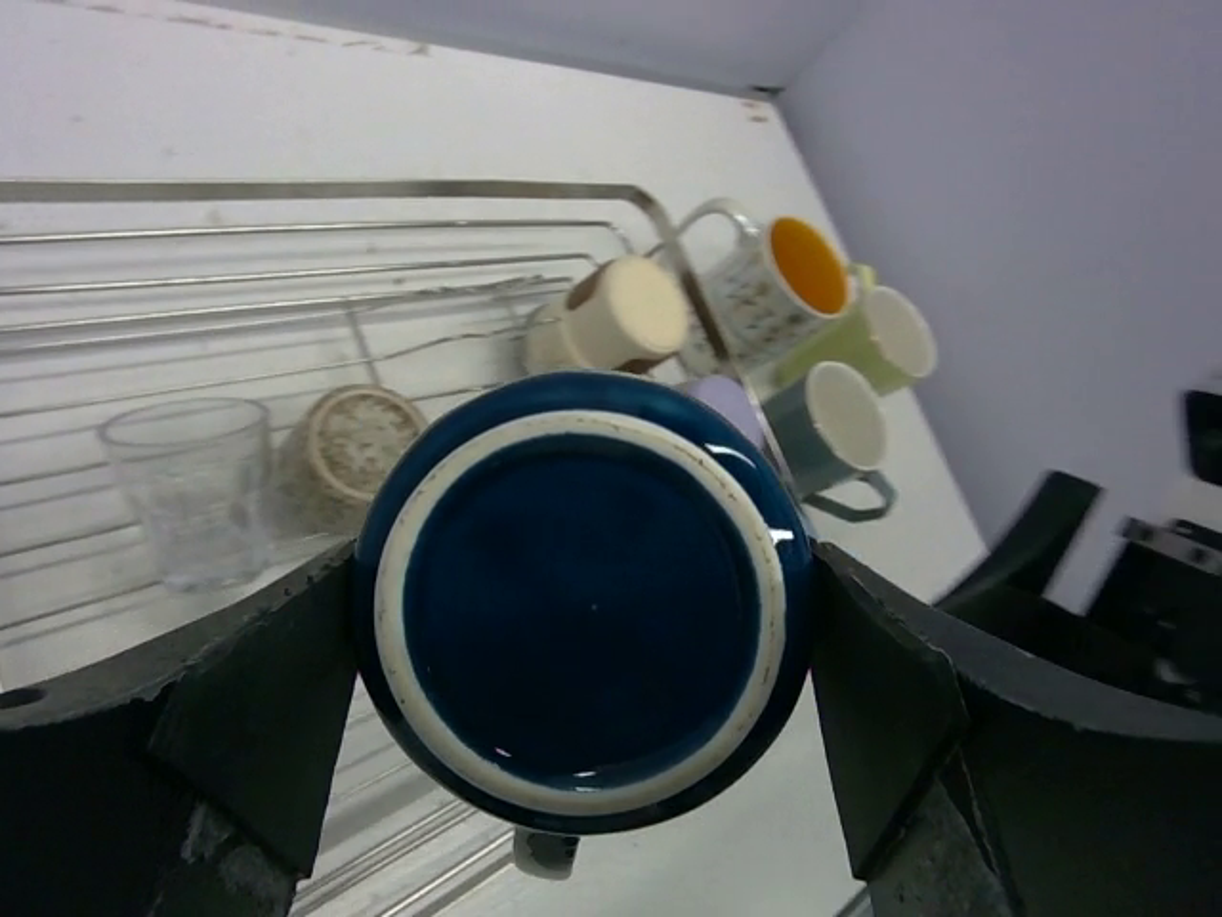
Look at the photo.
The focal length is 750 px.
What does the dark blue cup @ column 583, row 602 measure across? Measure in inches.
3.1 inches

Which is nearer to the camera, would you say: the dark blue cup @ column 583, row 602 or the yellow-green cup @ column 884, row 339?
The dark blue cup

